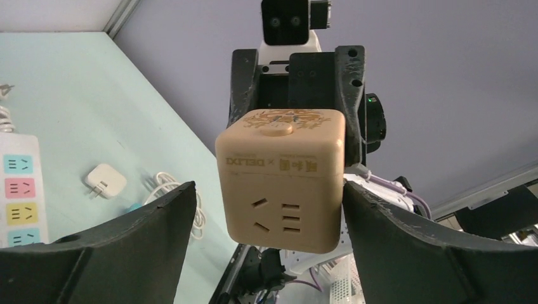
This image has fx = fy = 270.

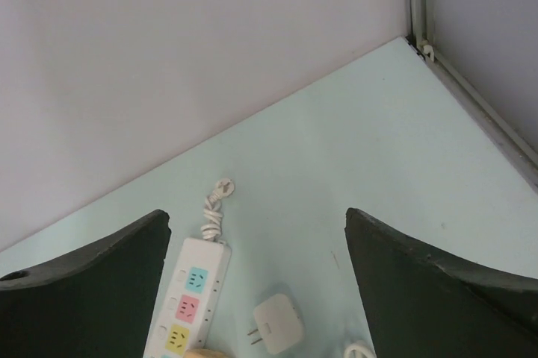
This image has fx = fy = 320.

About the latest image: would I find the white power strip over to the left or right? left
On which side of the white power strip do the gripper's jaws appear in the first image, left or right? right
